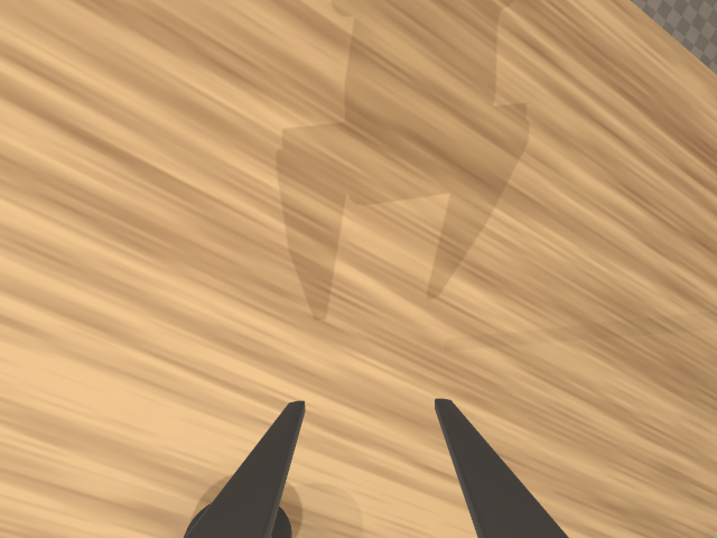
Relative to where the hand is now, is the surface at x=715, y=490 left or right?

To bring the tool in line with the surface at x=715, y=490, nudge it right.

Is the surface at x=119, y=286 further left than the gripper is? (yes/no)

yes

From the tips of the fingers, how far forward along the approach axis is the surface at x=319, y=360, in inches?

The axial distance from the jaws to the surface at x=319, y=360 is 1.5 inches.

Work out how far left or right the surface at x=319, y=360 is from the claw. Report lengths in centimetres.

The side offset from the fingertips to the surface at x=319, y=360 works out to 2.3 centimetres left.

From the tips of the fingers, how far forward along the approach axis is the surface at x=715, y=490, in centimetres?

Counting only the direction the gripper points, the surface at x=715, y=490 is ahead of the jaw tips by 7.7 centimetres.

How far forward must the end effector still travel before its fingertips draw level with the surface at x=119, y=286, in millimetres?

The axial distance from the jaws to the surface at x=119, y=286 is 27 millimetres.

